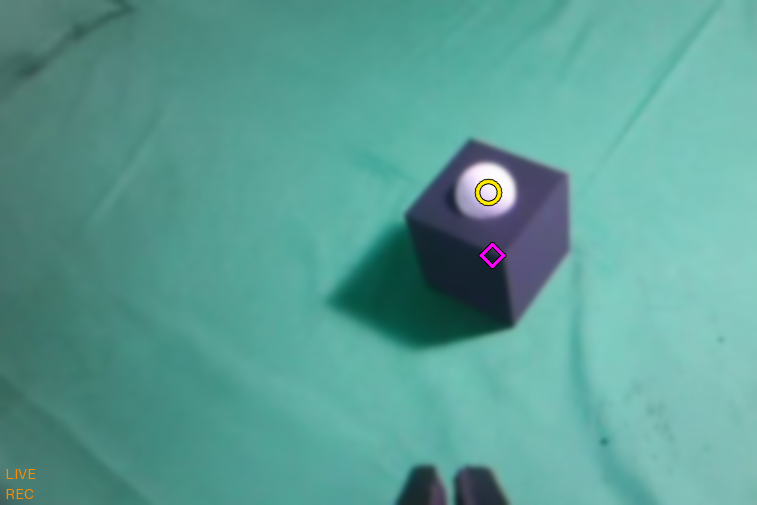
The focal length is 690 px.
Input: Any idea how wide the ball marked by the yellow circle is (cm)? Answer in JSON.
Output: {"estimate_cm": 3.9}
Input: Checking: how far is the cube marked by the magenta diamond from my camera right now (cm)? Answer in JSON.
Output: {"estimate_cm": 43.9}
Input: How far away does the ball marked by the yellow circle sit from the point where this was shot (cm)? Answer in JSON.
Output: {"estimate_cm": 44.9}
